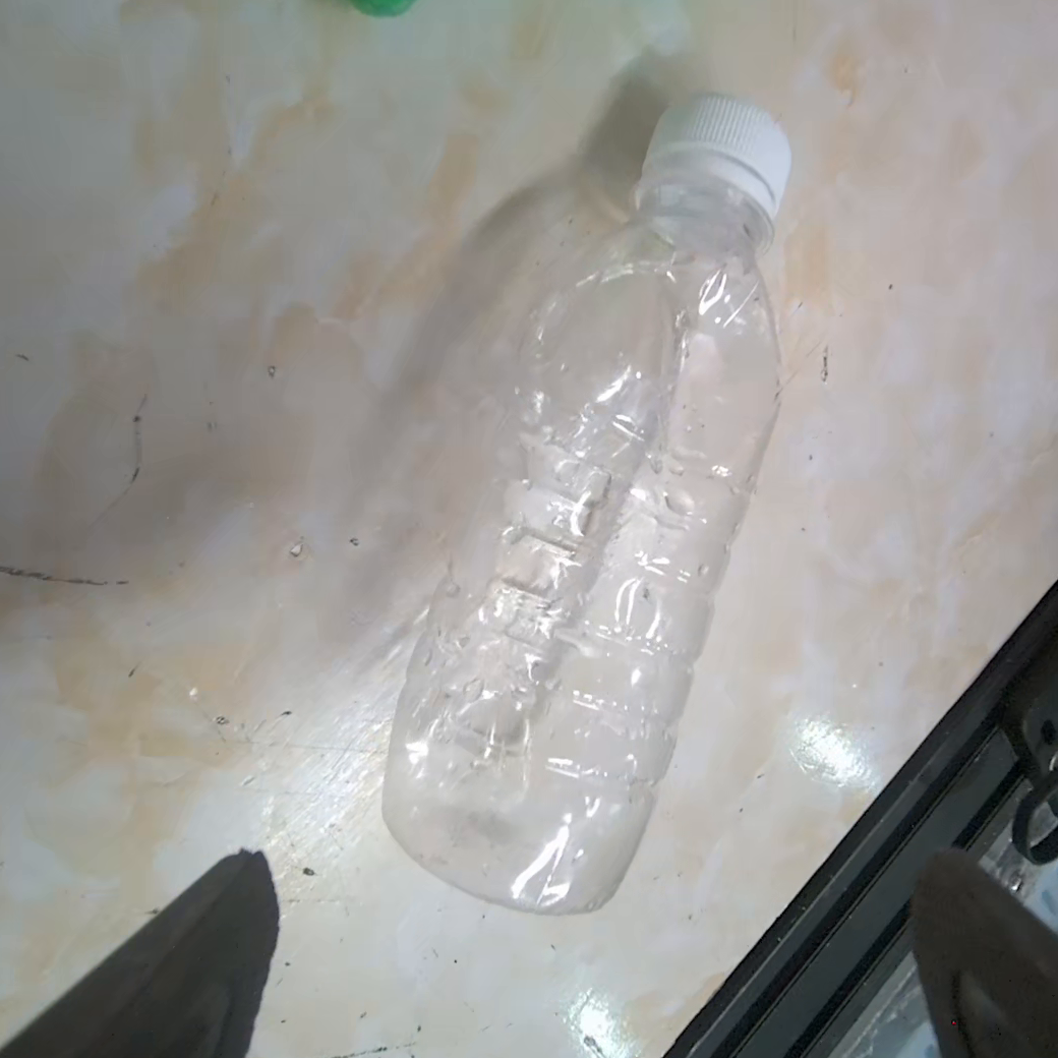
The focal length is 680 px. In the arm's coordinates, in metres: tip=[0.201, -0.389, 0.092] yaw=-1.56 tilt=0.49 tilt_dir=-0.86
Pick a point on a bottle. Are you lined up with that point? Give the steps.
Bottle: at (579, 737)
Going straight down, the gripper lands at: (513, 779)
Offset right in the image ≈ 0.012 m
Offset up in the image ≈ 0.006 m
Image right, in the arm's axes = (cos(yaw), sin(yaw)) = (cos(-1.56), sin(-1.56)) = (0.011, -1.000)
Image up, in the arm's axes = (-sin(yaw), cos(yaw)) = (1.000, 0.011)
Move = offset right · image right + offset up · image up = 0.012 · (0.011, -1.000) + 0.006 · (1.000, 0.011) = (0.006, -0.012) m
Target = tip + move = (0.201, -0.389) + (0.006, -0.012) = (0.207, -0.401) m
Distance to move = √(0.006² + (-0.012)²) = 0.013 m
Lined up (within 0.02 m)? 0.013 < 0.02, so yes
